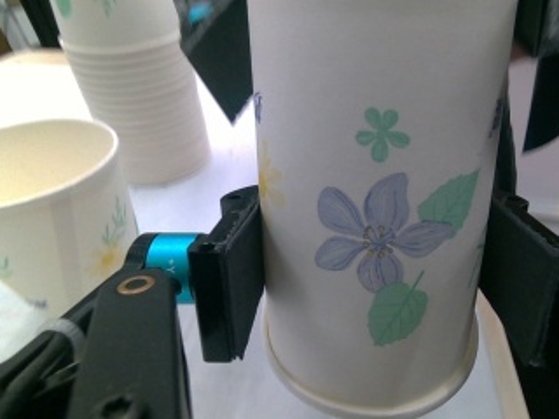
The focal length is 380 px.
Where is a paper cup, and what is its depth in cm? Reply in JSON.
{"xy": [379, 72], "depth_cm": 6.0}
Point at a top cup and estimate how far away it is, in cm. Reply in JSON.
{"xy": [102, 23], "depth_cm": 20.6}
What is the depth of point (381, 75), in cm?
6.0
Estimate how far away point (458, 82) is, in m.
0.06
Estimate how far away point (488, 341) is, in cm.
18.1
